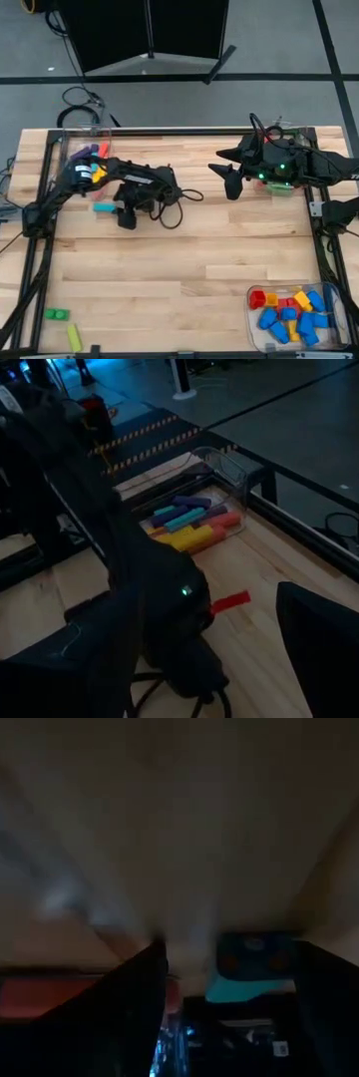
From the teal block at pixel x=254, y=962 to the spot at pixel x=195, y=996 it is 19 cm.
The spot at pixel x=2, y=914 sits 8 cm from the camera.
Comparing the spot at pixel x=314, y=1034 with the spot at pixel x=195, y=996, the nearer to the camera is the spot at pixel x=314, y=1034.
